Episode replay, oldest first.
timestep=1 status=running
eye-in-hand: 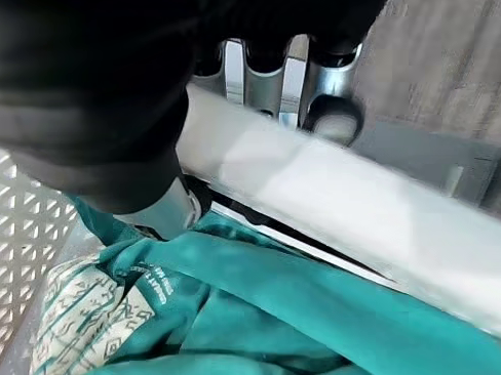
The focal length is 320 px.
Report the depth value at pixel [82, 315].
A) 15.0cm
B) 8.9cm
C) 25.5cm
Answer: A
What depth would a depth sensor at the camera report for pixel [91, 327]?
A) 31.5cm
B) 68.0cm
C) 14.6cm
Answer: C
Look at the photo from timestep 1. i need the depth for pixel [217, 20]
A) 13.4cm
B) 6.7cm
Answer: B
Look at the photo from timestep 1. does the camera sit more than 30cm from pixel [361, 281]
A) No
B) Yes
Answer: A
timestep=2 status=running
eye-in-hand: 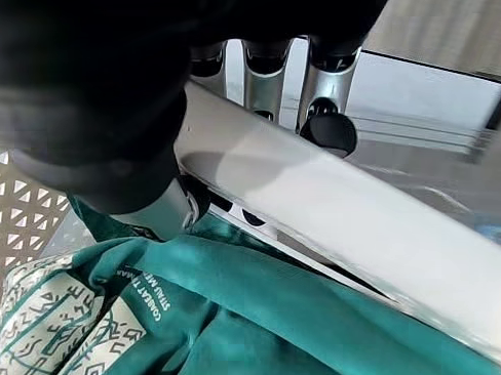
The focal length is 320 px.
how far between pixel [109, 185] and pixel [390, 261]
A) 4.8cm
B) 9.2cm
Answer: B
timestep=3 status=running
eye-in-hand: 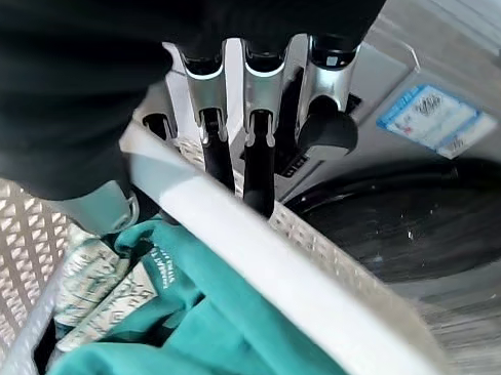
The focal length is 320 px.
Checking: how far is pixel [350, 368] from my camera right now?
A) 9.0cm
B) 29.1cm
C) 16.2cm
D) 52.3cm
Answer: A
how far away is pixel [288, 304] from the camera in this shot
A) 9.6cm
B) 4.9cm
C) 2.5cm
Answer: A
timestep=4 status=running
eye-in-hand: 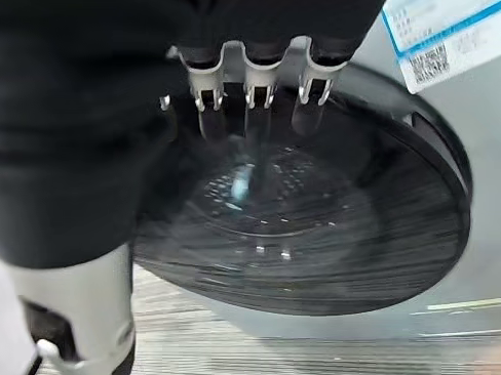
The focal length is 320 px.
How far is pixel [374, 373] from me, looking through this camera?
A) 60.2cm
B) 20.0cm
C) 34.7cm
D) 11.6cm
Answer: A
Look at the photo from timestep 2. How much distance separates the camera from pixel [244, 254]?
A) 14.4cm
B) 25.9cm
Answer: A
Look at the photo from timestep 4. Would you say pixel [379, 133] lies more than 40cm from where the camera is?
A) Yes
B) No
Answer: B
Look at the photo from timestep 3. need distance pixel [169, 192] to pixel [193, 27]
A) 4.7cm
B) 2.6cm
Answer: A
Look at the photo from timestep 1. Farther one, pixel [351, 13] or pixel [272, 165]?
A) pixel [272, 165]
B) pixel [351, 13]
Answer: A
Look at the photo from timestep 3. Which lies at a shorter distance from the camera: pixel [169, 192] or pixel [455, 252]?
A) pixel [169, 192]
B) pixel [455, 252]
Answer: A
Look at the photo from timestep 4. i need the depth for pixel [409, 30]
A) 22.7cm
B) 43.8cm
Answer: A
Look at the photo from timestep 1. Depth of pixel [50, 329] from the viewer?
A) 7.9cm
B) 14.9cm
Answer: B
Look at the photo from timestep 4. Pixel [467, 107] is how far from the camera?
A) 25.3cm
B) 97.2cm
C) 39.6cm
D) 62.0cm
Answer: A
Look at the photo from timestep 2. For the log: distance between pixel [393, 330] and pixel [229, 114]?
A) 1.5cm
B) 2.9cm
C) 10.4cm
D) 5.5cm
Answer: C
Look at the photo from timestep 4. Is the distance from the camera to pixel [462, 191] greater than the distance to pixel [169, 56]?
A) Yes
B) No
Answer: A
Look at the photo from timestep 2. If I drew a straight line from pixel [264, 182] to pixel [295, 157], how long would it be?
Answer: 1.3cm
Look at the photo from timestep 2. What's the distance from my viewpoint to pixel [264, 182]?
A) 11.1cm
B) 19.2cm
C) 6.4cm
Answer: A
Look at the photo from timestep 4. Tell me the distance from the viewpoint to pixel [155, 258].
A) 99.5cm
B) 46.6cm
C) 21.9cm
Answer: B
